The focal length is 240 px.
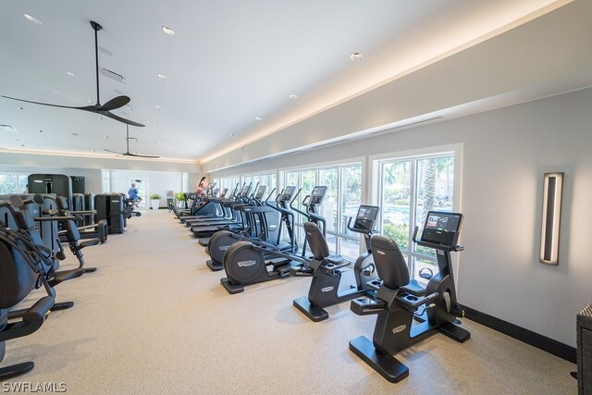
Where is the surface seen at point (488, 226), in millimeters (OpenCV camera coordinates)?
(2271, 338, 2842)

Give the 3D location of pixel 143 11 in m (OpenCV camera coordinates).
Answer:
(-1.79, -2.19, 2.84)

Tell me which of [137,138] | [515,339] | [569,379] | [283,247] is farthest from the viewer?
[137,138]

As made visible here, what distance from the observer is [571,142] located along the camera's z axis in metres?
2.26

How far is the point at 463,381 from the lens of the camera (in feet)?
6.54

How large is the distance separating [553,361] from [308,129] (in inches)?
187

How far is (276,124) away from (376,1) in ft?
14.8

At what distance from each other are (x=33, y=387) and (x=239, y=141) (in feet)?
27.0

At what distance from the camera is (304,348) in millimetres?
2375

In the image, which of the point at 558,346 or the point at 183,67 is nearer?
the point at 558,346

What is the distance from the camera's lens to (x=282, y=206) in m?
5.16

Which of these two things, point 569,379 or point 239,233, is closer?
point 569,379

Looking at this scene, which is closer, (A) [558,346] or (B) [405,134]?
(A) [558,346]

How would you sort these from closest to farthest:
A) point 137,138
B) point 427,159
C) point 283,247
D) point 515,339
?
point 515,339
point 427,159
point 283,247
point 137,138

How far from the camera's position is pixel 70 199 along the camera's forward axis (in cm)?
765

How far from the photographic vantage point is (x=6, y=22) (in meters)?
3.52

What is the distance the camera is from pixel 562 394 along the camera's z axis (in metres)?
1.87

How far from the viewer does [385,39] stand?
271cm

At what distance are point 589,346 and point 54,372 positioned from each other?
370 cm

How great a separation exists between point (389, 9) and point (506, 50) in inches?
45.6

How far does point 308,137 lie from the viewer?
5254 millimetres

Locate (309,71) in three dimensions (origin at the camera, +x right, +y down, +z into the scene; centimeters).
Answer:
(20, -190, 364)

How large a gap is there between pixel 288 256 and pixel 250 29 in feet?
11.0
